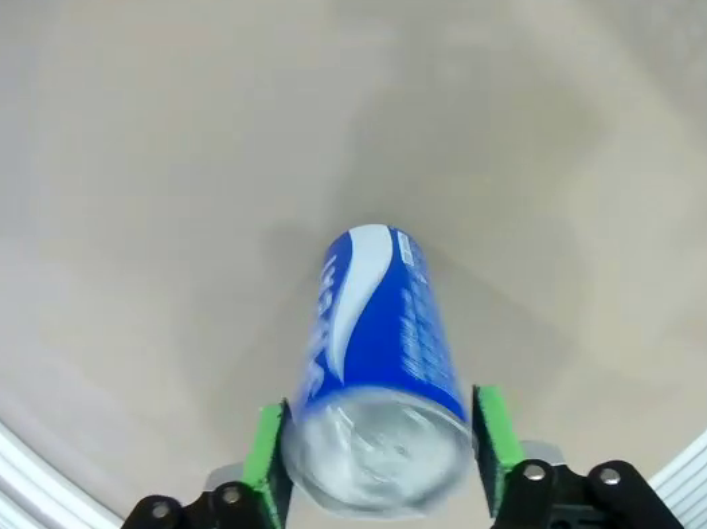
How far does point 116,234 sit from the can located at 375,343?
A) 19.1 centimeters
B) 10.2 centimeters
A
How far from the camera would you say the can located at 375,343 is?
A) 13.2 centimeters
B) 4.0 centimeters
C) 7.3 centimeters
A
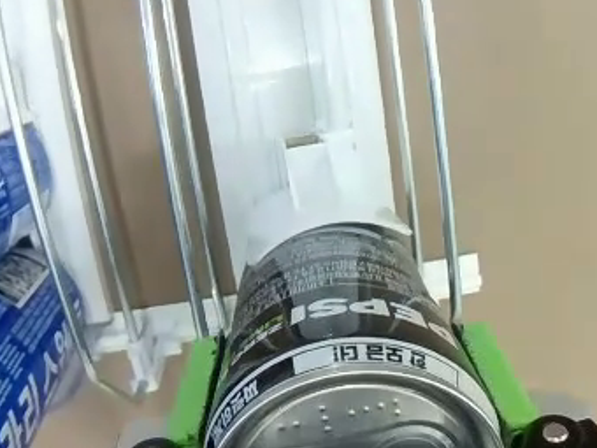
How far does point 158,397 sit from point 316,67?
A) 23.6 centimeters
B) 15.1 centimeters
B
How far from the camera would you say point 158,397 is?
A) 17.2 centimeters
B) 39.2 centimeters
C) 26.0 centimeters
C
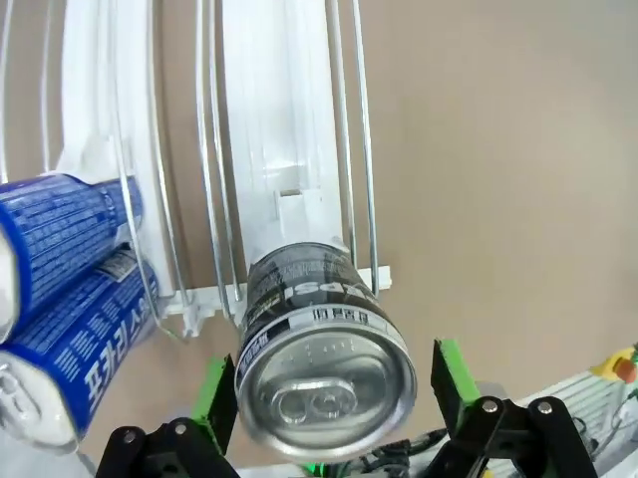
How far does point 293,450 sit from the black can located at 319,340?
A) 10.8 centimeters
B) 4.2 centimeters
C) 6.8 centimeters
D) 2.7 centimeters
B
How far from the camera would you say point 551,248 is?
A) 57.0 centimeters
B) 27.6 centimeters
B
